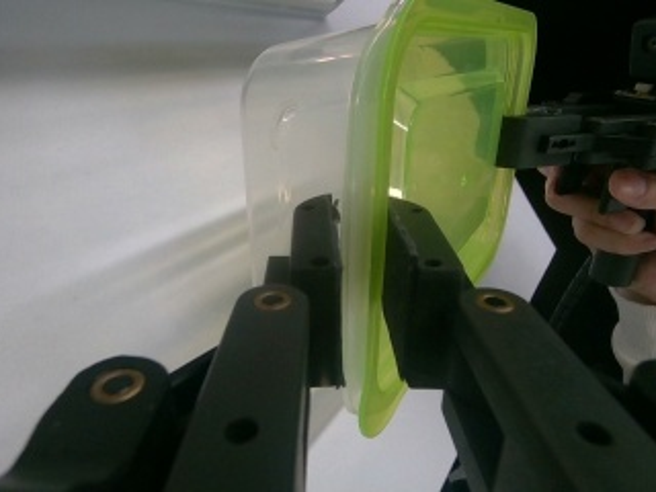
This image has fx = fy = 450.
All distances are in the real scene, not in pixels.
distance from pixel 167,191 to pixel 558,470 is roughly 17 centimeters
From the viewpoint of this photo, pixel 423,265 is 8 centimeters away.
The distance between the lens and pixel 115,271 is 16 centimeters.
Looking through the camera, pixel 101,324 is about 15 centimeters away.
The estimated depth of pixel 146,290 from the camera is 16 centimeters.
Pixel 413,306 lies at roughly 8 centimeters from the camera.
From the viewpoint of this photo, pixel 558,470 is 5 centimeters away.
